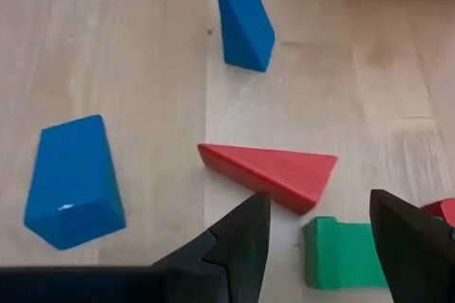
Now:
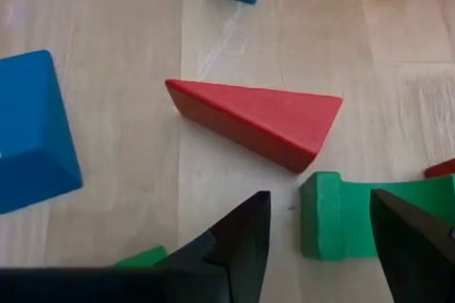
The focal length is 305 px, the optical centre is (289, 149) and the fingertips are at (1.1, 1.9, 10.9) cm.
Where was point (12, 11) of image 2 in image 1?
[73, 83]
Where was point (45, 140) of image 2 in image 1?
[102, 192]
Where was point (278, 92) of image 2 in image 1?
[286, 152]
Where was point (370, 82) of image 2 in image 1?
[362, 136]
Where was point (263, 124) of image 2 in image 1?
[274, 178]
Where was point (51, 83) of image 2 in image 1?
[103, 143]
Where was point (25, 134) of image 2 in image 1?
[87, 188]
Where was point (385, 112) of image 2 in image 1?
[375, 162]
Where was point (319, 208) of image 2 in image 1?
[319, 246]
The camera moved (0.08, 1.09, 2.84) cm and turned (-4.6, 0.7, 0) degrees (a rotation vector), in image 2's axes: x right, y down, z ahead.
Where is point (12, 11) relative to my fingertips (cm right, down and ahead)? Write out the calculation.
Same point in image 1: (73, 83)
Lens distortion: small
Without the rotation = (73, 83) rotated by (4.6, -0.7, 0) degrees = (63, 56)
Parallax in x = 63 - 12 = 51 px
Pixels from centre = 63 - 289 = -226 px
Depth = (focal length * move right - pixels from centre * move ahead) / parallax = (305 * 0.08 - (-226) * 2.84) / 51 = (24.4 - (-641.84)) / 51 = 666.24 / 51 = 13.1 cm
Right of the camera = (x - centre x) * depth / focal length = (12 - 289) * 13.1 / 305 = -11.9 cm
Down from the camera = (y - centre y) * depth / focal length = (11 - 149) * 13.1 / 305 = -5.9 cm
From the fingertips = (right, down, depth) - fingertips = (-11.9, -5.9, 13.1) - (1.1, 1.9, 10.9) = (-13.0, -7.8, 2.2) cm
Would closing now pinch that exact spot? no
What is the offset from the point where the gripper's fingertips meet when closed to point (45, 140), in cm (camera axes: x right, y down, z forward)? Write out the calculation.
Same point in image 1: (102, 192)
Lens distortion: small
Without the rotation = (102, 192) rotated by (4.6, -0.7, 0) degrees = (98, 167)
Parallax in x = 98 - 45 = 53 px
Pixels from centre = 98 - 289 = -191 px
Depth = (focal length * move right - pixels from centre * move ahead) / parallax = (305 * 0.08 - (-191) * 2.84) / 53 = (24.4 - (-542.44)) / 53 = 566.84 / 53 = 10.7 cm
Right of the camera = (x - centre x) * depth / focal length = (45 - 289) * 10.7 / 305 = -8.6 cm
Down from the camera = (y - centre y) * depth / focal length = (140 - 149) * 10.7 / 305 = -0.3 cm
From the fingertips = (right, down, depth) - fingertips = (-8.6, -0.3, 10.7) - (1.1, 1.9, 10.9) = (-9.7, -2.2, -0.2) cm
Would closing now pinch that exact spot? no
